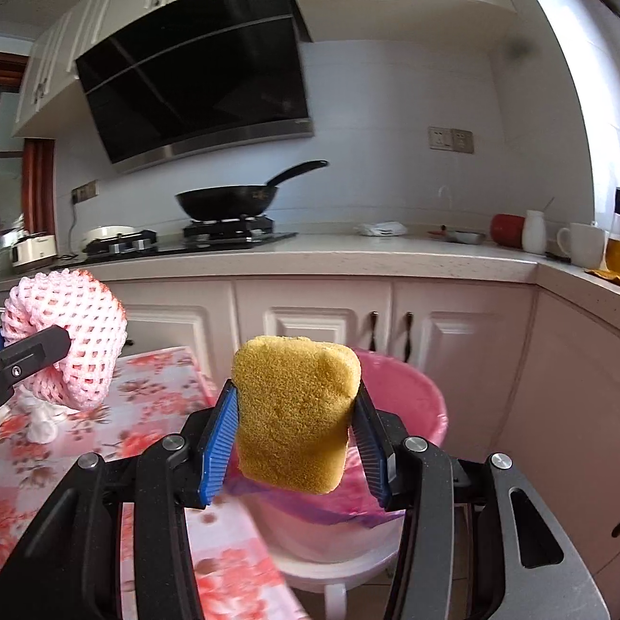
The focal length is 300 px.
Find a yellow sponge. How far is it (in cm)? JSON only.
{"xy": [298, 386], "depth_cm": 10.8}
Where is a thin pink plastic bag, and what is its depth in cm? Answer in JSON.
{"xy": [399, 390], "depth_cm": 36.6}
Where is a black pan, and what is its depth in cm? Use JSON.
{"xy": [234, 201], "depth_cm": 71.8}
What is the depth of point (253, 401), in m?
0.112
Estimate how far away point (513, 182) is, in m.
0.802
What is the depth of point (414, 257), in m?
0.442
